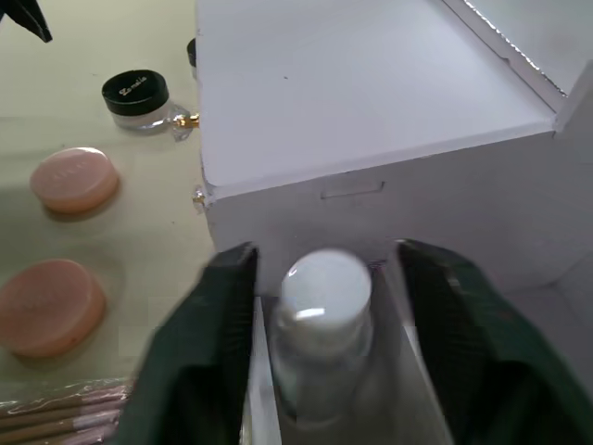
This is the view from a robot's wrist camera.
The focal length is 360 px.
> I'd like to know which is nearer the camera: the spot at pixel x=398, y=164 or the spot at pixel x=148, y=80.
spot at pixel x=398, y=164
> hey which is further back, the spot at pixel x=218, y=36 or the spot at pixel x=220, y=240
spot at pixel x=218, y=36
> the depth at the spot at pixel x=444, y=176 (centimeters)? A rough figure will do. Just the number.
11
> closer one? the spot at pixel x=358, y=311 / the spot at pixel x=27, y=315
spot at pixel x=358, y=311
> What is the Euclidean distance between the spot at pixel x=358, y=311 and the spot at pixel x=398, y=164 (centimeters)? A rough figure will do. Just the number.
4
